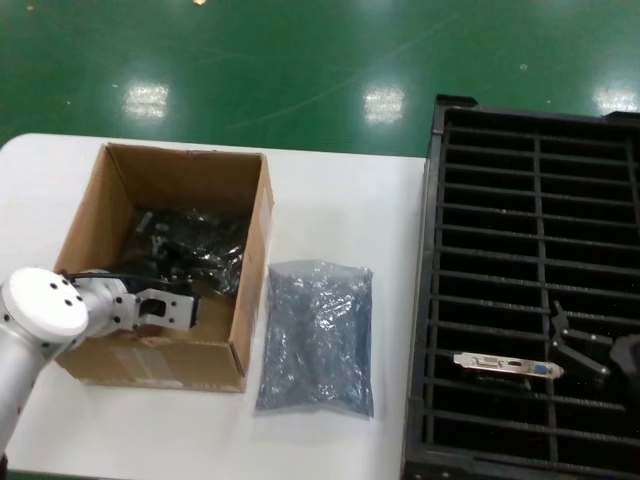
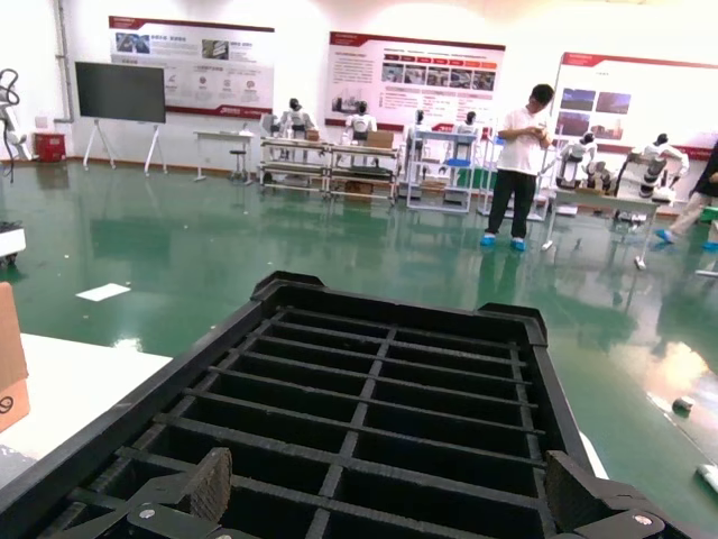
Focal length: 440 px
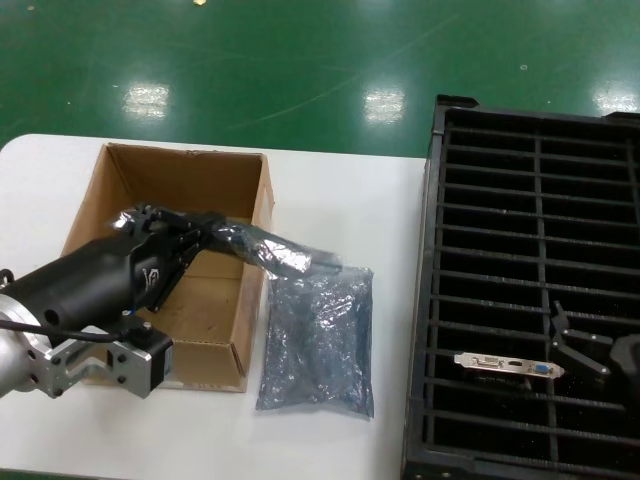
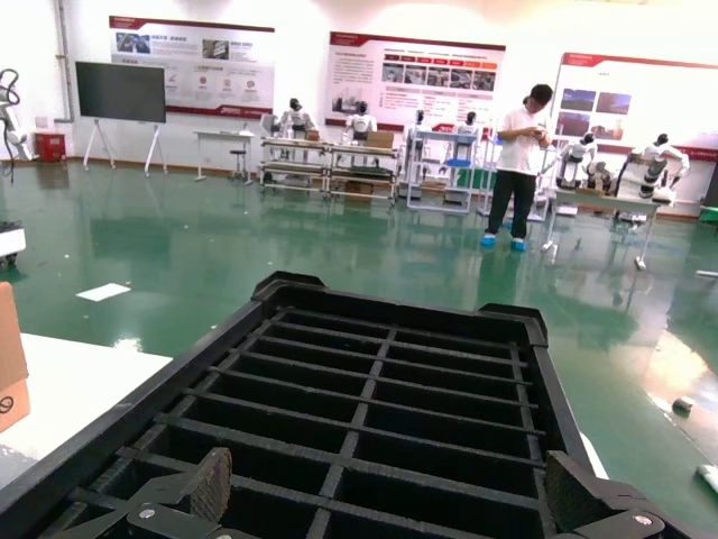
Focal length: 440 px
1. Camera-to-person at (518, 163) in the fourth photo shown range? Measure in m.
3.96 m
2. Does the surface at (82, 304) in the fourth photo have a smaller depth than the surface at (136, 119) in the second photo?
yes
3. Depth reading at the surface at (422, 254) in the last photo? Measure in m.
4.04 m
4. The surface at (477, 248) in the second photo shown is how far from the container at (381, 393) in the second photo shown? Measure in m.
4.20 m
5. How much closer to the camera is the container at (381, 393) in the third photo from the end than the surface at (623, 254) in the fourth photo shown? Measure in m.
4.30 m
